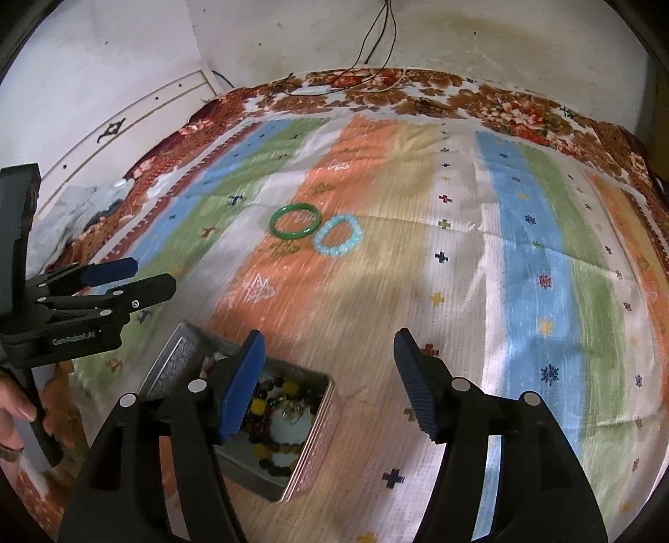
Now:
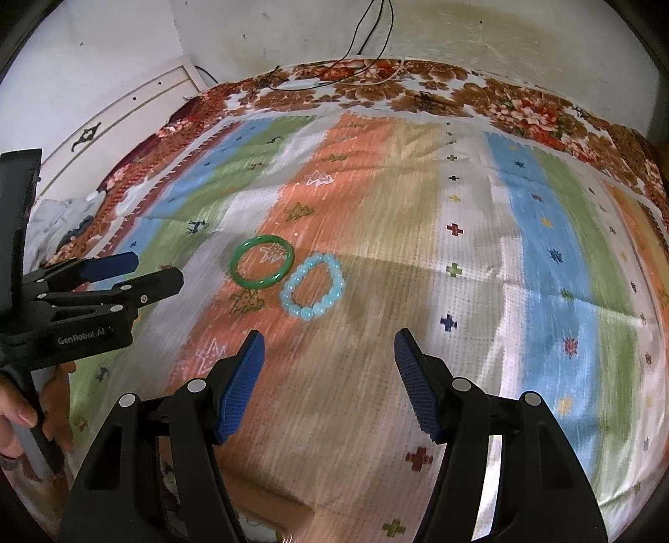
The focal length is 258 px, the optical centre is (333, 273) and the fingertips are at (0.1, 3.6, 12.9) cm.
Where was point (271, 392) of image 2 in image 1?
[308, 306]
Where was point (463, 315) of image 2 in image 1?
[452, 253]
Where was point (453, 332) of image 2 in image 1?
[445, 264]
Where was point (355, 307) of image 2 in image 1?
[371, 248]
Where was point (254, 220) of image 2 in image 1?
[286, 194]
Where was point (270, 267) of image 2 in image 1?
[303, 225]
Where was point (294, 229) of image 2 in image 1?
[320, 200]
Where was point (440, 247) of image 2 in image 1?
[434, 210]
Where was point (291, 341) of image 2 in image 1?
[323, 271]
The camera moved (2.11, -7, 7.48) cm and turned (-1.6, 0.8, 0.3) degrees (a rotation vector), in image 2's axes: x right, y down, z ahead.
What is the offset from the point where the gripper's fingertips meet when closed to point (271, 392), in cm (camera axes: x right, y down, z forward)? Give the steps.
Same point in image 1: (308, 306)
Lens distortion: too large to triangulate
Estimated depth ≈ 19.0 cm
Right of the camera ≈ -5.1 cm
Down from the camera ≈ 9.7 cm
From the fingertips = (right, down, depth) − fingertips = (-5.1, 9.7, 19.0) − (0.1, 3.6, 12.9) = (-5.2, 6.1, 6.1) cm
Between the fingers? no
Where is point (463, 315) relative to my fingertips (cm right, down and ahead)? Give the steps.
Same point in image 1: (452, 253)
Lens distortion: too large to triangulate
Estimated depth ≈ 20.6 cm
Right of the camera ≈ 11.5 cm
Down from the camera ≈ 3.7 cm
From the fingertips = (right, down, depth) − fingertips = (11.5, 3.7, 20.6) − (0.1, 3.6, 12.9) = (11.4, 0.1, 7.7) cm
Between the fingers? no
